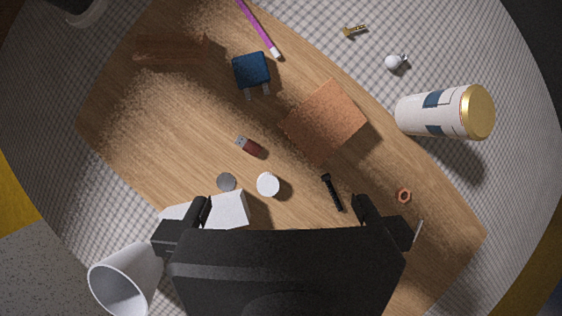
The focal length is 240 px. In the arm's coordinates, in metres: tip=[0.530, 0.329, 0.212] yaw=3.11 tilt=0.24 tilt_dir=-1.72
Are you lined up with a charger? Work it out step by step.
Charger: pixel (251, 72)
Where the gripper would land: (276, 173)
Gap right in the image: about -0.028 m
Gap up in the image: about 0.119 m
Image right, in the arm's axes = (cos(yaw), sin(yaw)) = (cos(3.11), sin(3.11)) = (-1.000, 0.032)
Image up, in the arm's axes = (-sin(yaw), cos(yaw)) = (-0.032, -1.000)
Move = gap right * image right + gap up * image up = -0.028 * (-1.000, 0.032) + 0.119 * (-0.032, -1.000) = (0.024, -0.120) m
New position = tip + move = (0.530, 0.329) + (0.024, -0.120) = (0.554, 0.209) m
Length of the move = sqrt(0.024^2 + (-0.120)^2) = 0.122 m
Lined up (within 0.02 m)? 0.122 >= 0.02, so no
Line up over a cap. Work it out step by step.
Cap: pixel (268, 184)
Where the gripper would land: (276, 173)
Gap right in the image: about -0.011 m
Gap up in the image: about -0.010 m
Image right, in the arm's axes = (cos(yaw), sin(yaw)) = (cos(3.11), sin(3.11)) = (-1.000, 0.032)
Image up, in the arm's axes = (-sin(yaw), cos(yaw)) = (-0.032, -1.000)
Move = gap right * image right + gap up * image up = -0.011 * (-1.000, 0.032) + (-0.010) * (-0.032, -1.000) = (0.011, 0.010) m
New position = tip + move = (0.530, 0.329) + (0.011, 0.010) = (0.541, 0.339) m
Length of the move = sqrt(0.011^2 + 0.010^2) = 0.015 m
Lined up before moving (within 0.02 m)? 0.015 < 0.02, so yes
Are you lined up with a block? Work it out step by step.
Block: pixel (221, 212)
Where the gripper would land: (276, 173)
Gap right in the image: about -0.065 m
Gap up in the image: about -0.040 m
Image right, in the arm's axes = (cos(yaw), sin(yaw)) = (cos(3.11), sin(3.11)) = (-1.000, 0.032)
Image up, in the arm's axes = (-sin(yaw), cos(yaw)) = (-0.032, -1.000)
Move = gap right * image right + gap up * image up = -0.065 * (-1.000, 0.032) + (-0.040) * (-0.032, -1.000) = (0.066, 0.038) m
New position = tip + move = (0.530, 0.329) + (0.066, 0.038) = (0.596, 0.367) m
Length of the move = sqrt(0.066^2 + 0.038^2) = 0.076 m
Lined up (within 0.02 m)? 0.076 >= 0.02, so no
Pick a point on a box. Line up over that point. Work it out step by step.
Box: pixel (322, 122)
Where the gripper would land: (276, 173)
Gap right in the image: about 0.048 m
Gap up in the image: about 0.061 m
Image right, in the arm's axes = (cos(yaw), sin(yaw)) = (cos(3.11), sin(3.11)) = (-1.000, 0.032)
Image up, in the arm's axes = (-sin(yaw), cos(yaw)) = (-0.032, -1.000)
Move = gap right * image right + gap up * image up = 0.048 * (-1.000, 0.032) + 0.061 * (-0.032, -1.000) = (-0.050, -0.059) m
New position = tip + move = (0.530, 0.329) + (-0.050, -0.059) = (0.480, 0.270) m
Length of the move = sqrt((-0.050)^2 + (-0.059)^2) = 0.077 m
Lined up before moving (within 0.02 m)? 0.077 >= 0.02, so no
